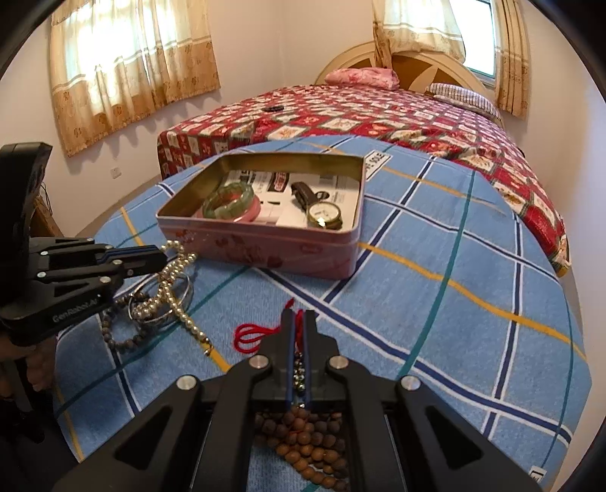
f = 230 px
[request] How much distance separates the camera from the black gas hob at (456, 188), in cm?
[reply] Not visible
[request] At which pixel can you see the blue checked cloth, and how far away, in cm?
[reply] (473, 302), 14.6 cm
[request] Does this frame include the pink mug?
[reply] No
